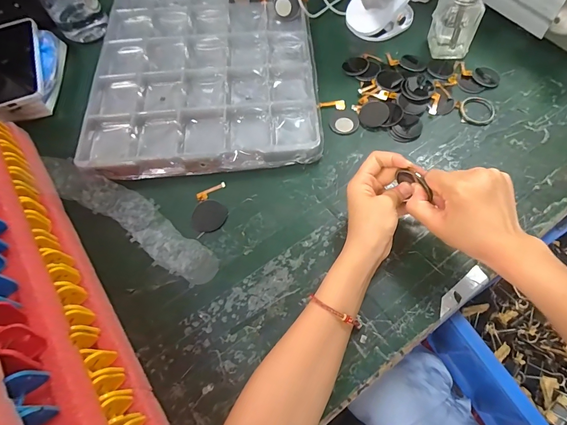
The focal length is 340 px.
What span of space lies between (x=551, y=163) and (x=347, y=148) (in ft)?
0.874

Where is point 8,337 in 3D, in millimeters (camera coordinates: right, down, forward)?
(-195, 89, 265)

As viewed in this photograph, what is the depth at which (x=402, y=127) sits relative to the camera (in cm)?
45.4

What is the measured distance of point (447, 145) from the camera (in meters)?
0.436

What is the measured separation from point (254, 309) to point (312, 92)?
292 mm

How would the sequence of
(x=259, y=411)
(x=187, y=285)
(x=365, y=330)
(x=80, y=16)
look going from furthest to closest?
(x=80, y=16) → (x=187, y=285) → (x=365, y=330) → (x=259, y=411)

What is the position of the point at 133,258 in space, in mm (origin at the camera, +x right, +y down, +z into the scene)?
(-169, 52, 408)

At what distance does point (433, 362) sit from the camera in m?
0.485

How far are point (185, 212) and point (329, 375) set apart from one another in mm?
249

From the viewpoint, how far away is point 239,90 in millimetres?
491

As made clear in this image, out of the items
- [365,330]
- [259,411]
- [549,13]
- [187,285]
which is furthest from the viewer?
[549,13]

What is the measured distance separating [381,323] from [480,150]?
26.9 centimetres

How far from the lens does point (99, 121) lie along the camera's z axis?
0.474 metres

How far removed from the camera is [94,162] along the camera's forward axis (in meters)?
0.434

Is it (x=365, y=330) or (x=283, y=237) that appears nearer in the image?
(x=365, y=330)

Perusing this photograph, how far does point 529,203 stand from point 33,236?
1.780 ft

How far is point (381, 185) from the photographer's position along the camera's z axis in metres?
0.360

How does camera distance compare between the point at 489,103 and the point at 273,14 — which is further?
the point at 273,14

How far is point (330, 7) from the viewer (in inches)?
22.34

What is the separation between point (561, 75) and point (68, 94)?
74.2cm

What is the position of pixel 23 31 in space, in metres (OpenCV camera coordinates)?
(-0.394, -0.278, 0.565)

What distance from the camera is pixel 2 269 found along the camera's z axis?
313 mm

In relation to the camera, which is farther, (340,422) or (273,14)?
(273,14)
